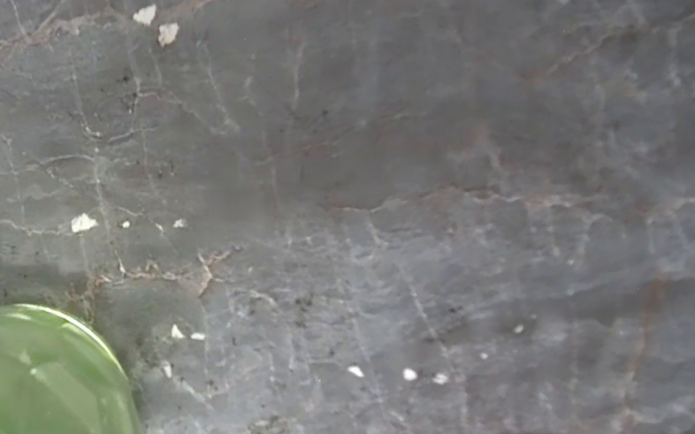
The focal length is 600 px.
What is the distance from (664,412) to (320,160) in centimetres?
10.3

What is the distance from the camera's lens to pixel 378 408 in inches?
6.72

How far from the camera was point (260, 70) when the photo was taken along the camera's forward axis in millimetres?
155

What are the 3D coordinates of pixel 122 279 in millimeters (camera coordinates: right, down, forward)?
(-58, 16, 151)

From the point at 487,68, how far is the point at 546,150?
0.078ft

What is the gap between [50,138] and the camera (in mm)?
143

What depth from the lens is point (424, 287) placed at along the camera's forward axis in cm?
17.1

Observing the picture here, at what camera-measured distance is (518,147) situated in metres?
0.173

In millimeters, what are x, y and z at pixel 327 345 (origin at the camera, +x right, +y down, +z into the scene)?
(-6, 32, 166)

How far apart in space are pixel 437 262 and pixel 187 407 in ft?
0.242

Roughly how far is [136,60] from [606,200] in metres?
0.120

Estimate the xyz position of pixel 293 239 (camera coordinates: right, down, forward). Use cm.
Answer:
(-1.5, 0.6, 16.1)

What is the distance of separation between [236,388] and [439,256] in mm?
61

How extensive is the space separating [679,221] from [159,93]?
13.0cm

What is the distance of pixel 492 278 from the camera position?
0.175 metres

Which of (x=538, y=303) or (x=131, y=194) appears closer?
(x=131, y=194)

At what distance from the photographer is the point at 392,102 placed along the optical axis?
164 millimetres

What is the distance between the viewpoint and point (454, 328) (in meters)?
0.174

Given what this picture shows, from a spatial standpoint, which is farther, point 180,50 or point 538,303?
point 538,303

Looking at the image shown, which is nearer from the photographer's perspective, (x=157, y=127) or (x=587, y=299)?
(x=157, y=127)

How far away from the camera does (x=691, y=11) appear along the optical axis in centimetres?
18.0
